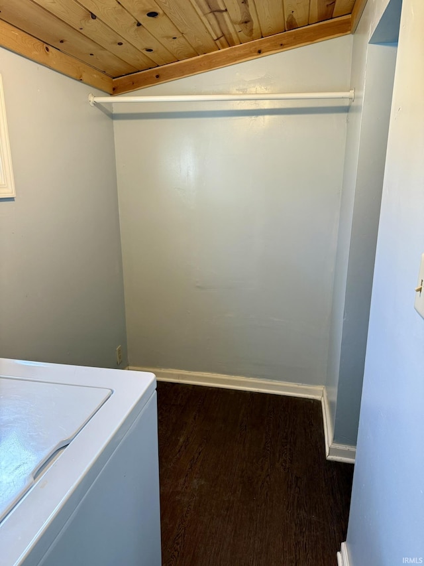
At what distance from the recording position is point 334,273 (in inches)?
89.0

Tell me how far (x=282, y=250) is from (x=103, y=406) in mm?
1695

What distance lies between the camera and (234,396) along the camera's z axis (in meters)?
2.54

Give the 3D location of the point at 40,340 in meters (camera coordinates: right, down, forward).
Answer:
(-0.85, 0.28, 1.78)

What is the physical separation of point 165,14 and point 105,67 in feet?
2.22

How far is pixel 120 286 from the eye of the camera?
8.45 feet

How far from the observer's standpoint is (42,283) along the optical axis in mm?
1772

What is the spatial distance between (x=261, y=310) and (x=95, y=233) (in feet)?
3.94

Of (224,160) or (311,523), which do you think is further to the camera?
(224,160)

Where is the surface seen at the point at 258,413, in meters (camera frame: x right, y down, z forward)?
(0.31, 0.85, 2.35)

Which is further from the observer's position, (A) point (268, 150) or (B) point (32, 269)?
(A) point (268, 150)

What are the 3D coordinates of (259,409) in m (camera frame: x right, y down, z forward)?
(0.32, 0.84, 2.39)

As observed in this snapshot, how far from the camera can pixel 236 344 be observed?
2.57 meters

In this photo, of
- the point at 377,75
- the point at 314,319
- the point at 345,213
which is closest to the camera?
the point at 377,75

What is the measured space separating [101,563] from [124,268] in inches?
78.3

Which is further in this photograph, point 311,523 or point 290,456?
point 290,456

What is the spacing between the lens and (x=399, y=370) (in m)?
0.83

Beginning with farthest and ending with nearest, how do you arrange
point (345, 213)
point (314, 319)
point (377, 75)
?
point (314, 319)
point (345, 213)
point (377, 75)

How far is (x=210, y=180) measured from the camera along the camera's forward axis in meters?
2.32

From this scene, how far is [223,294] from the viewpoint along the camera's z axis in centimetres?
250

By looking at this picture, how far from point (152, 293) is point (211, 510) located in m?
1.42

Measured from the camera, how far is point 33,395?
957mm

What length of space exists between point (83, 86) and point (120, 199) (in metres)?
0.70
